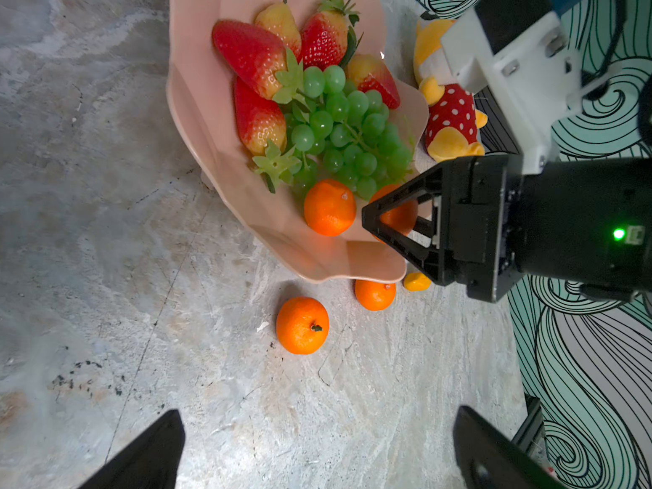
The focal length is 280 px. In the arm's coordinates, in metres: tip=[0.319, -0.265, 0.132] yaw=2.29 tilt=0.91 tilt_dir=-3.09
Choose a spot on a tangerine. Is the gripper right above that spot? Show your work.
Tangerine: pixel (302, 320)
Spot straight below the gripper: (200, 372)
Gap right in the image ≈ 0.062 m
Gap up in the image ≈ 0.030 m
Image right, in the arm's axes = (cos(yaw), sin(yaw)) = (cos(2.29), sin(2.29)) = (-0.659, 0.752)
Image up, in the arm's axes = (-sin(yaw), cos(yaw)) = (-0.752, -0.659)
Move = gap right × image right + gap up × image up = 0.062 × (-0.659, 0.752) + 0.030 × (-0.752, -0.659) = (-0.063, 0.027) m
Goal = tip + move = (0.319, -0.265) + (-0.063, 0.027) = (0.256, -0.238) m
Distance to move = √((-0.063)² + 0.027²) = 0.069 m
Lined up (within 0.02 m)? 0.069 ≥ 0.02, so no
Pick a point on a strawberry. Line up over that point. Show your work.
Strawberry: pixel (366, 71)
Spot straight below the gripper: (200, 372)
Gap right in the image ≈ 0.102 m
Gap up in the image ≈ 0.229 m
Image right, in the arm's axes = (cos(yaw), sin(yaw)) = (cos(2.29), sin(2.29)) = (-0.659, 0.752)
Image up, in the arm's axes = (-sin(yaw), cos(yaw)) = (-0.752, -0.659)
Move = gap right × image right + gap up × image up = 0.102 × (-0.659, 0.752) + 0.229 × (-0.752, -0.659) = (-0.239, -0.074) m
Goal = tip + move = (0.319, -0.265) + (-0.239, -0.074) = (0.080, -0.339) m
Distance to move = √((-0.239)² + (-0.074)²) = 0.250 m
Lined up before the move (within 0.02 m)? 0.250 ≥ 0.02, so no
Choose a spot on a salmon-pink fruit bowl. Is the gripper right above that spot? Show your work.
Salmon-pink fruit bowl: pixel (349, 256)
Spot straight below the gripper: (200, 372)
Gap right in the image ≈ 0.100 m
Gap up in the image ≈ 0.079 m
Image right, in the arm's axes = (cos(yaw), sin(yaw)) = (cos(2.29), sin(2.29)) = (-0.659, 0.752)
Image up, in the arm's axes = (-sin(yaw), cos(yaw)) = (-0.752, -0.659)
Move = gap right × image right + gap up × image up = 0.100 × (-0.659, 0.752) + 0.079 × (-0.752, -0.659) = (-0.125, 0.023) m
Goal = tip + move = (0.319, -0.265) + (-0.125, 0.023) = (0.194, -0.242) m
Distance to move = √((-0.125)² + 0.023²) = 0.127 m
Lined up (within 0.02 m)? 0.127 ≥ 0.02, so no
